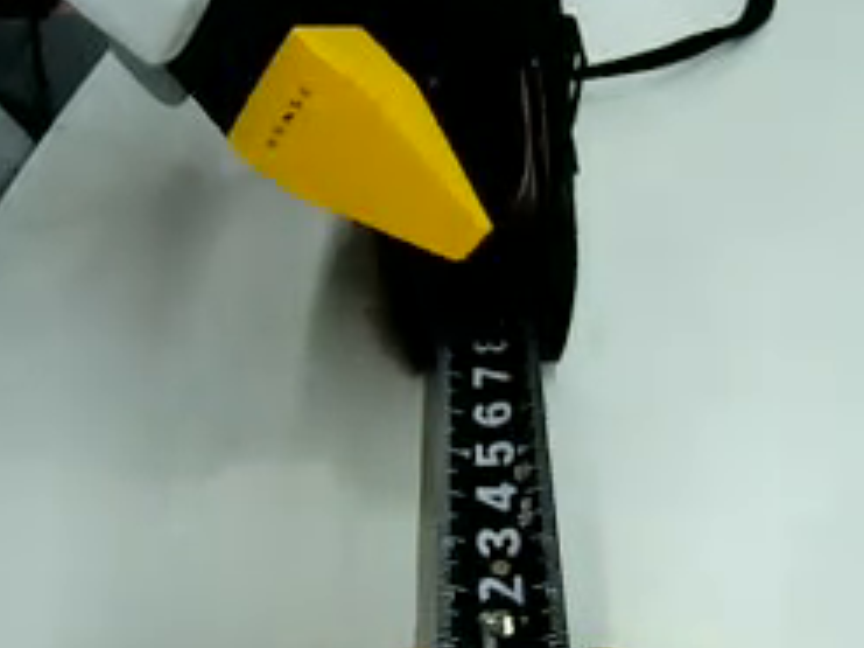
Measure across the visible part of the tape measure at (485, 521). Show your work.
Physical size ≈ 2.2 cm
Opposite edges: (432, 527), (554, 514)
Size in pixels = √((554 − 432)² + (527 − 514)²) = 123 px
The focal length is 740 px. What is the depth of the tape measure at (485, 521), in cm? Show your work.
Distance = focal length × physical size ÷ size in pixels = 740 × 2.2 ÷ 123 = 13.2 cm
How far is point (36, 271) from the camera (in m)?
0.22
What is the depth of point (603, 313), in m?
0.19
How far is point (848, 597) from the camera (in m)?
0.14
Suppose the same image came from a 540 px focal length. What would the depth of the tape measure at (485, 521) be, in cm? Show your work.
Distance = focal length × physical size ÷ size in pixels = 540 × 2.2 ÷ 123 = 9.7 cm
